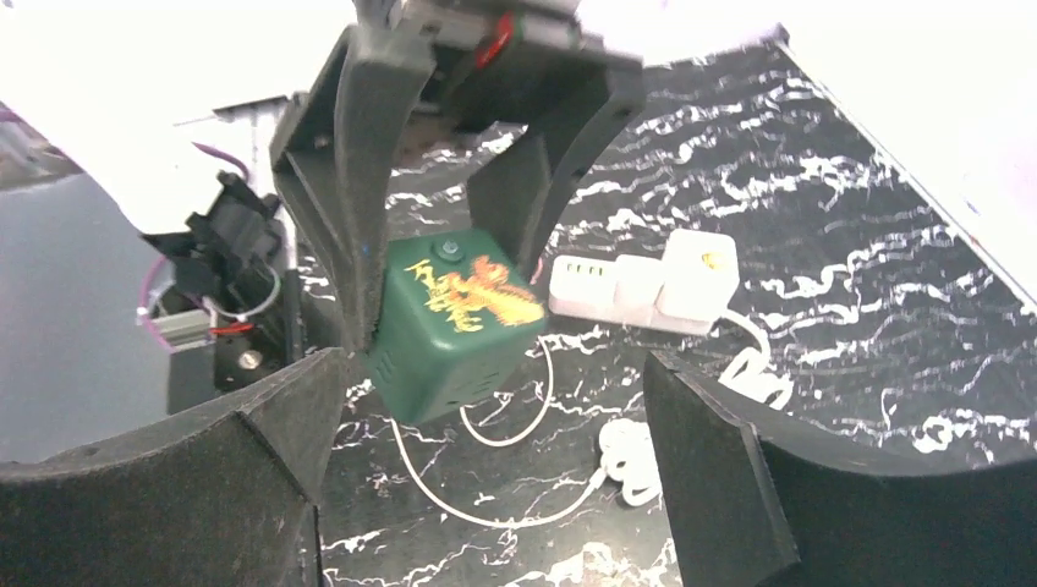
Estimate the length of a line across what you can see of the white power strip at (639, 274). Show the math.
Actual size ~ 16.8 cm
Opposite edges: (555, 263), (735, 288)
Size in the image = sqrt((735 - 555)**2 + (288 - 263)**2) = 182 px
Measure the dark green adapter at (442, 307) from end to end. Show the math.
Actual size ~ 7.2 cm
Opposite edges: (413, 237), (480, 398)
Size in the image = sqrt((480 - 413)**2 + (398 - 237)**2) = 174 px
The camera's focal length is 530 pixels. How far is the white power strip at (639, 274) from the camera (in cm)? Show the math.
Depth = focal length * actual size / size in the image = 530 * 16.8 / 182 = 48.9 cm
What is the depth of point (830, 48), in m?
0.730
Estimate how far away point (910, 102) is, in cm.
63.5
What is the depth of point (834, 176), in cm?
62.5
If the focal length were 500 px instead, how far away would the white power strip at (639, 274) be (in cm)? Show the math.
Depth = focal length * actual size / size in the image = 500 * 16.8 / 182 = 46.2 cm
